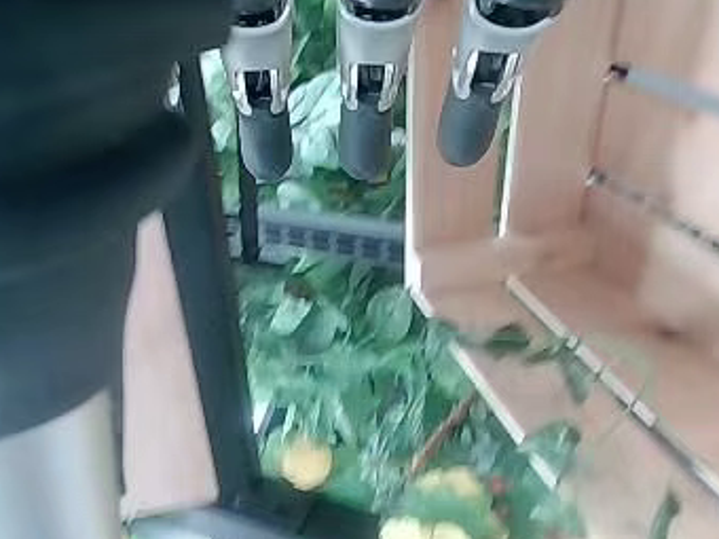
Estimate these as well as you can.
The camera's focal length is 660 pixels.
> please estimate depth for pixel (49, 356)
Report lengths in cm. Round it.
roughly 6 centimetres
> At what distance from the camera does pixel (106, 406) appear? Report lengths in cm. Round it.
roughly 7 centimetres
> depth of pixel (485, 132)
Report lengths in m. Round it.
roughly 0.19 metres
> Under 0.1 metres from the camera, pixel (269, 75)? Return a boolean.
false
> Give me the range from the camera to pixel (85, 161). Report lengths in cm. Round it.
roughly 6 centimetres
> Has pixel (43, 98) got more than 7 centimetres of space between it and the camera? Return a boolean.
false
